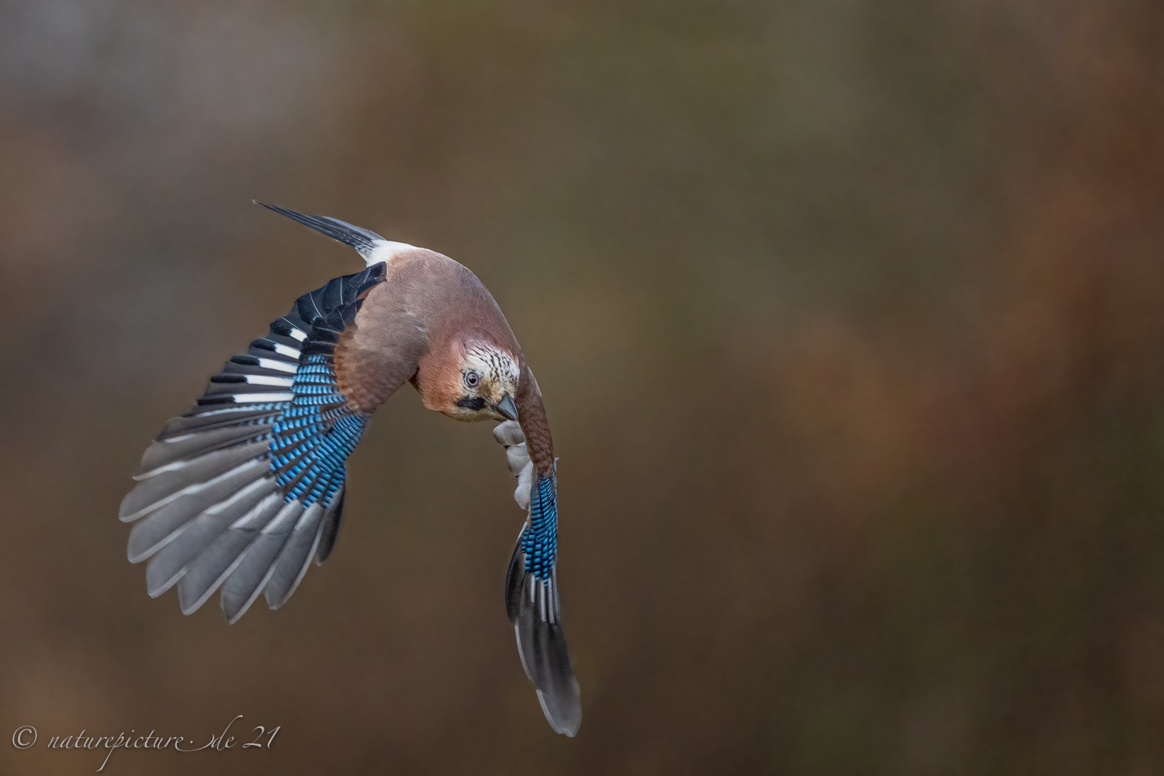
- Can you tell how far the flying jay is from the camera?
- The camera is 60.8 centimetres from the flying jay.
